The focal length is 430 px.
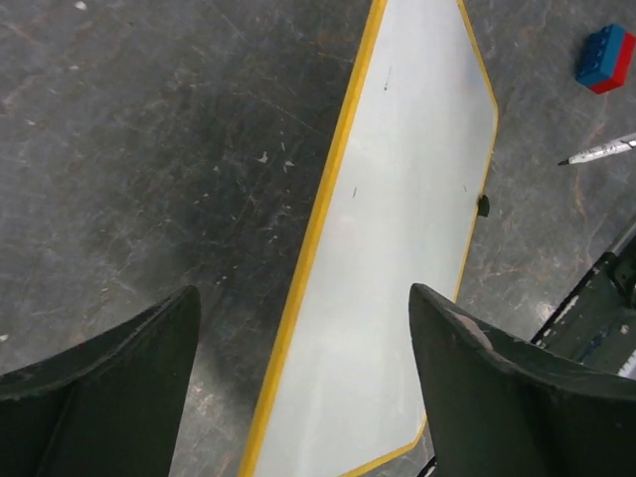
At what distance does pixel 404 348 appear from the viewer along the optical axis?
0.334 metres

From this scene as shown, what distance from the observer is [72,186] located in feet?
1.177

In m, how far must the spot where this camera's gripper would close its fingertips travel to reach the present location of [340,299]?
0.091

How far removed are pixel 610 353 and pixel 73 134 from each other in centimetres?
63.2

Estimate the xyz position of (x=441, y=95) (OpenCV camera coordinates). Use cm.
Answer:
(9.0, -10.4, 31.4)

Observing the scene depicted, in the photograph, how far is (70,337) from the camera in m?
0.355

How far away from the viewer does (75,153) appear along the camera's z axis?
0.360 metres

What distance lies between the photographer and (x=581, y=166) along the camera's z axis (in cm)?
52.6

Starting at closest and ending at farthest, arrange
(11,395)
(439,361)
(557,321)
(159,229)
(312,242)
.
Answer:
(11,395) → (439,361) → (312,242) → (159,229) → (557,321)

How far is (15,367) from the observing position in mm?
342

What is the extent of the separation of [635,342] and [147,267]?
578 millimetres

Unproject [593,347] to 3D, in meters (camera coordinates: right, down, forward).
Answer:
(0.332, 0.131, 0.521)

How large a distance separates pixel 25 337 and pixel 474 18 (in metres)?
0.550

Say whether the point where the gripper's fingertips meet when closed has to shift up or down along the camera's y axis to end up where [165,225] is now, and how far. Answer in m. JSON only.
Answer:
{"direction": "up", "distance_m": 0.031}

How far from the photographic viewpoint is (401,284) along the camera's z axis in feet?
1.016

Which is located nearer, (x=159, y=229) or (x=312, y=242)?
(x=312, y=242)

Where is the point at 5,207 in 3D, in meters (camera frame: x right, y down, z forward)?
(-0.257, -0.026, 0.343)

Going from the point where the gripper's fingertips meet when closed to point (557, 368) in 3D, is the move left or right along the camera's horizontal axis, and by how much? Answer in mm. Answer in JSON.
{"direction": "right", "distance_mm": 51}

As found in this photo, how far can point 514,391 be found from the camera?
0.074m

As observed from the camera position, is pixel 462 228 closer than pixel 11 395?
No

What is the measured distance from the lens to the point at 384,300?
0.286m

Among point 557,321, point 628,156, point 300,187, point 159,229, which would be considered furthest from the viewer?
point 628,156

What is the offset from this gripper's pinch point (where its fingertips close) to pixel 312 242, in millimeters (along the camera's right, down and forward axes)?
(3, -17, 59)

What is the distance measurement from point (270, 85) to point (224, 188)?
0.360 ft

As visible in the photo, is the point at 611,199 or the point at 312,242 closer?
the point at 312,242

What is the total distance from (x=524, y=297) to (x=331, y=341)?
1.133ft

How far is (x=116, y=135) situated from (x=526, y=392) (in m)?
0.384
